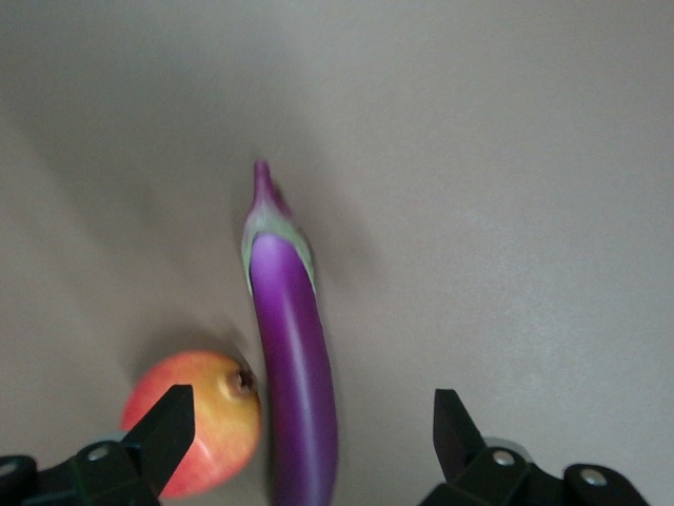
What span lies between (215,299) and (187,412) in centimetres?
12.0

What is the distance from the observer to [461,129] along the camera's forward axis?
9.05 inches

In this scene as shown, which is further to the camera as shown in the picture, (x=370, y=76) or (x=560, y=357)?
(x=560, y=357)

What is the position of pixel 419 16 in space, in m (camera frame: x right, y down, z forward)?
(0.043, -0.131, 0.221)

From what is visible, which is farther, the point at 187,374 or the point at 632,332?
the point at 632,332

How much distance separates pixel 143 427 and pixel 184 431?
0.027 meters

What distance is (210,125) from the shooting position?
0.785 ft

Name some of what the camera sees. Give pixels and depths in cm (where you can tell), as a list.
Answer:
- red-orange apple (200,416)
- eggplant (294,357): 21.8 cm

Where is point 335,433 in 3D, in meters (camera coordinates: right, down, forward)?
(-0.003, 0.104, 0.239)

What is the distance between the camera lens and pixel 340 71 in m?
0.228

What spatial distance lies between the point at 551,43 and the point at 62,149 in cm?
29.0

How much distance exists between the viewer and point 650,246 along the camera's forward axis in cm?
23.6

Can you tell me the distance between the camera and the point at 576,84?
223mm

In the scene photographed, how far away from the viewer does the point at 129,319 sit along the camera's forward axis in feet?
0.870

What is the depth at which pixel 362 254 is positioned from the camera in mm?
247

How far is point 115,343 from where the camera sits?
269 mm

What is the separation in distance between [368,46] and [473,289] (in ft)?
0.500
